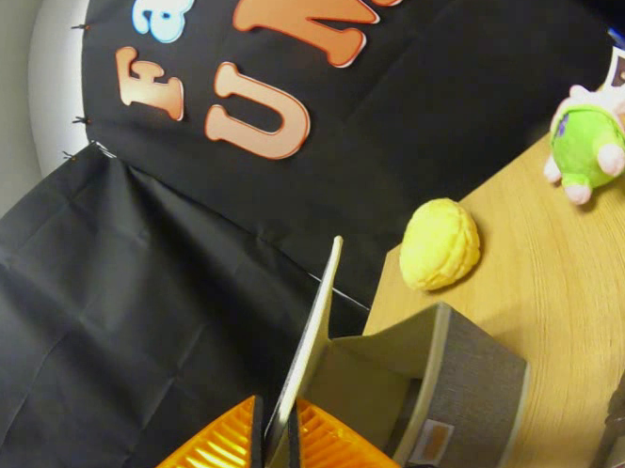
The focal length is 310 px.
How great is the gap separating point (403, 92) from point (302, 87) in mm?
237

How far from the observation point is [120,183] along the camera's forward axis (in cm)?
108.4

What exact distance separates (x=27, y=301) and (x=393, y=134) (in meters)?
1.26

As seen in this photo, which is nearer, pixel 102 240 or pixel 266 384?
pixel 266 384

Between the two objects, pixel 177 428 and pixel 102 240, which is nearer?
pixel 177 428

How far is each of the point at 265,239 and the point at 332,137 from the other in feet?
1.81

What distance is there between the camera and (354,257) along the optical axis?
105.0 centimetres

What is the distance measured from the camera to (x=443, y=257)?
45.5cm

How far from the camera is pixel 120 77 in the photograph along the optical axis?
2.644 feet

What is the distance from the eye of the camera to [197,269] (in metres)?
0.98

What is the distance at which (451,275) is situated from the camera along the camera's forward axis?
0.46 m

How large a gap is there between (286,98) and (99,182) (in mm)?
906

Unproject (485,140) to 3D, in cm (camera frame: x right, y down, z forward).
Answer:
(37.9, -24.3, 57.0)

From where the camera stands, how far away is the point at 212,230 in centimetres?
105.5

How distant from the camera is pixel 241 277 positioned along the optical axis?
99.9 cm

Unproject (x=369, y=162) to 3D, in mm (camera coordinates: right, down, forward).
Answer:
(147, -212, 762)

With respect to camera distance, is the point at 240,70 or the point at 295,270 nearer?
the point at 240,70

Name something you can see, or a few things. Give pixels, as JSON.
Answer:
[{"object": "lid", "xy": [312, 332]}, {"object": "storage box", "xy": [465, 388]}]
